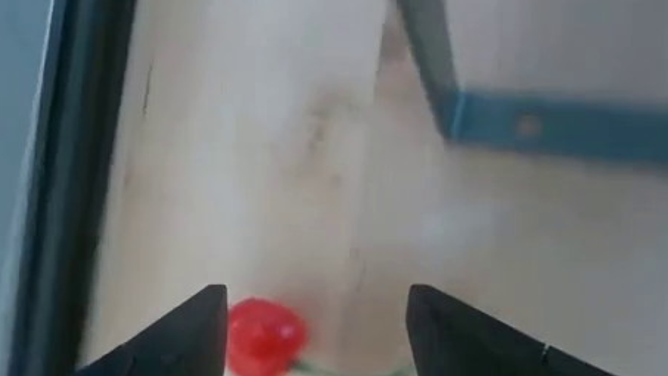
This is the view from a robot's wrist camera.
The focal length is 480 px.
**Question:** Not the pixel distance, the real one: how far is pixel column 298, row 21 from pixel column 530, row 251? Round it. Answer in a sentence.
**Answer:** I'd say 9 centimeters.

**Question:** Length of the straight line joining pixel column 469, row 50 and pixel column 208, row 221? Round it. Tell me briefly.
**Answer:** approx 9 centimeters

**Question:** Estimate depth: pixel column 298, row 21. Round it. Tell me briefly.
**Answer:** 15 centimeters, roughly.

